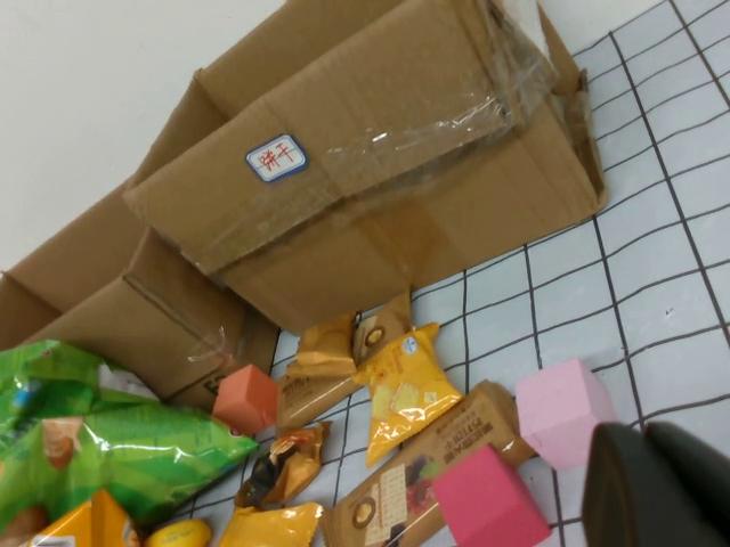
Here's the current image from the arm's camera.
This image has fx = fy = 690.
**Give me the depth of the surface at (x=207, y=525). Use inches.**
19.0 inches.

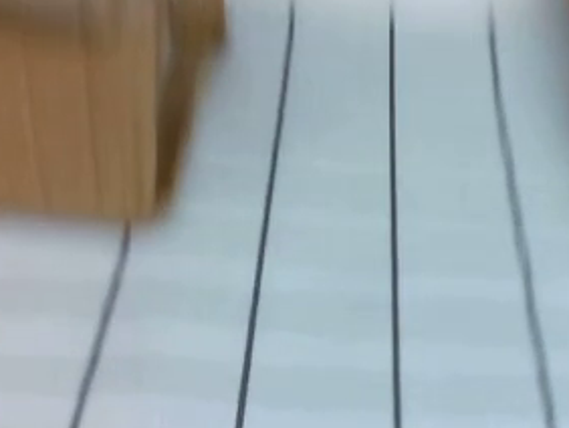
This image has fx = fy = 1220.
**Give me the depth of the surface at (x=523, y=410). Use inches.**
15.4 inches.

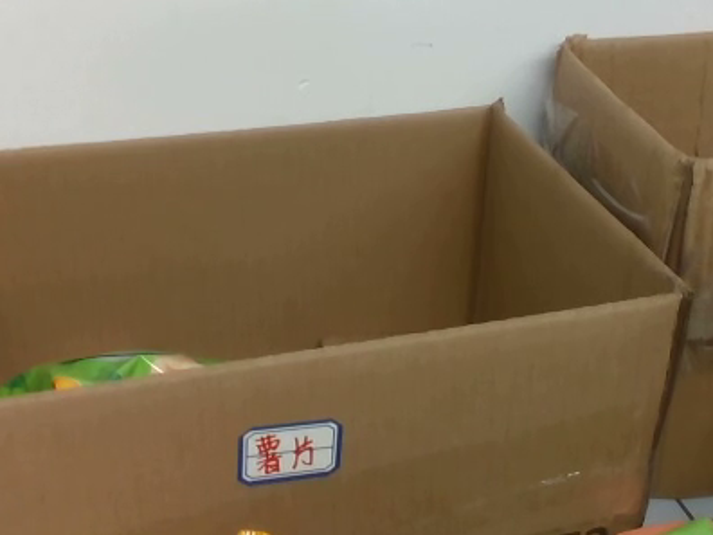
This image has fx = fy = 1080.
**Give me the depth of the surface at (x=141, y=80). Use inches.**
22.1 inches.

